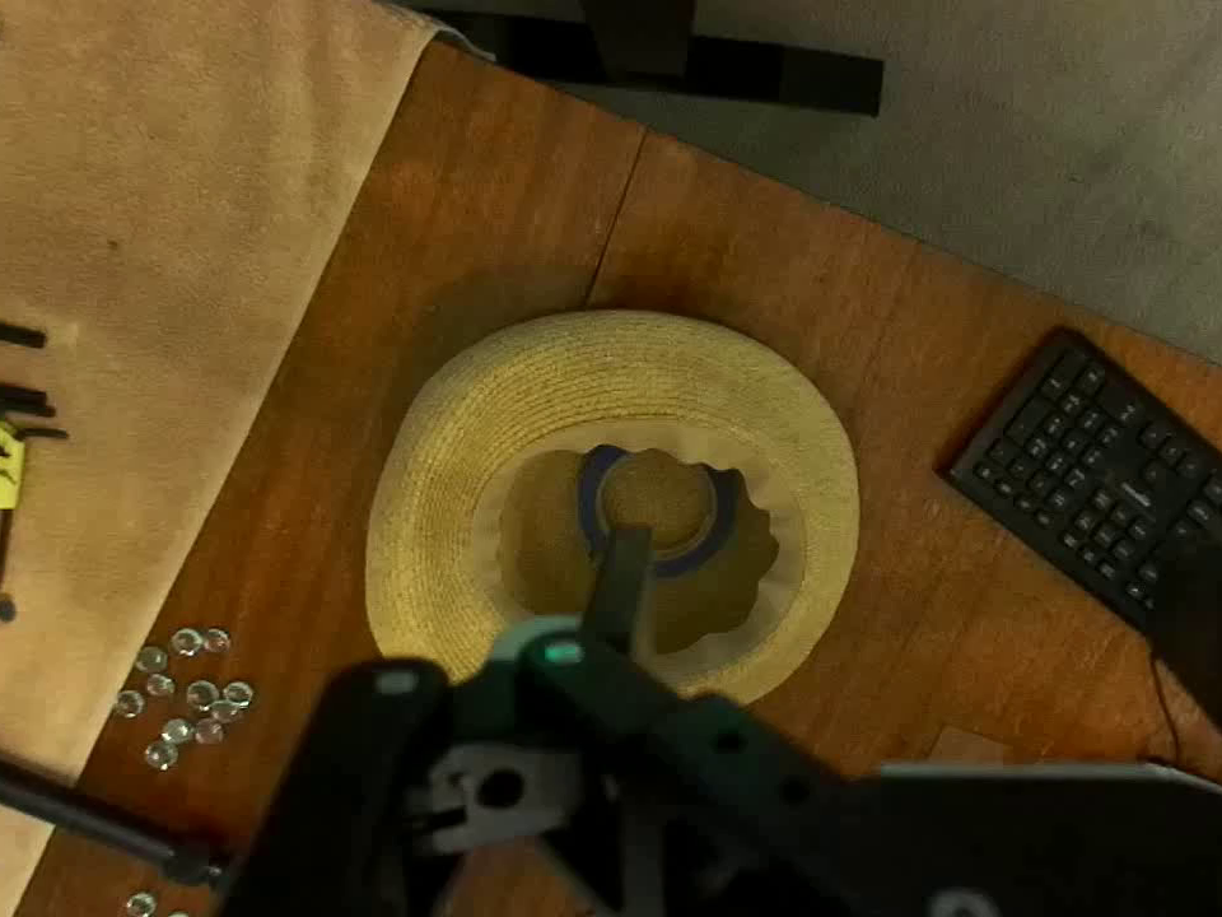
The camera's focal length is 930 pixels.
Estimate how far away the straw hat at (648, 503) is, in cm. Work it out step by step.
Physical size ≈ 30.1 cm
Endpoints: (380, 483), (857, 519)
Apparent size = √((857 − 380)² + (519 − 483)²) = 478 px
Distance = focal length × physical size ÷ apparent size = 930 × 30.1 ÷ 478 = 58.6 cm
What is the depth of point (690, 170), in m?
0.621
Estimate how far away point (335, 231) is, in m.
0.614
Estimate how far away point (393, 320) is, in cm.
63.1
